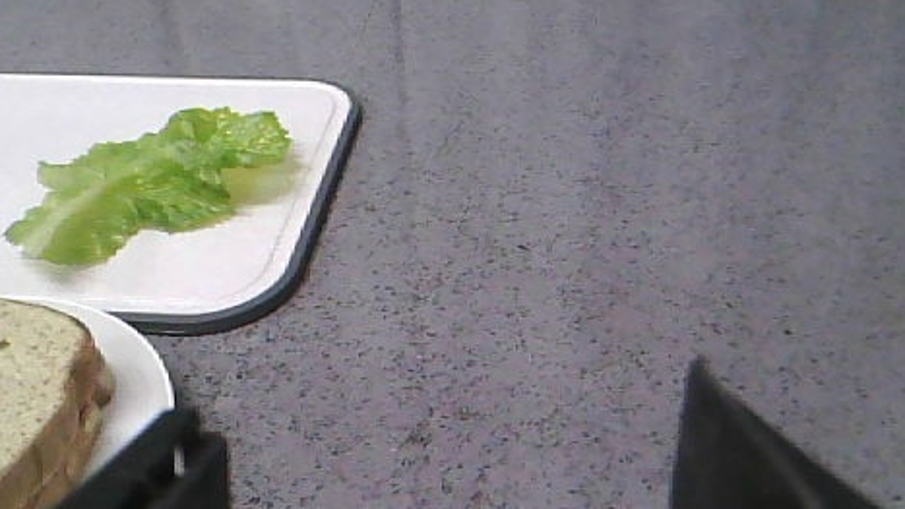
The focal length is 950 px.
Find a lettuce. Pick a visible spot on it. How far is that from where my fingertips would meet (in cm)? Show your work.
Where the fingertips would meet: pixel (450, 469), depth ≈ 11.7 cm
Lettuce: pixel (157, 180), depth ≈ 49.6 cm
Ahead = object depth − fingertip depth = 49.6 − 11.7 = 37.9 cm
Right of the fingertips ≈ -14.2 cm
Down from the fingertips ≈ -4.6 cm
Total distance = √(ahead² + right² + down²) = √(37.9² + (-14.2)² + (-4.6)²) = 40.7 cm
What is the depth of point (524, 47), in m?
0.672
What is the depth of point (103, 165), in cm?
51.2
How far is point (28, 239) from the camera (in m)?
0.444
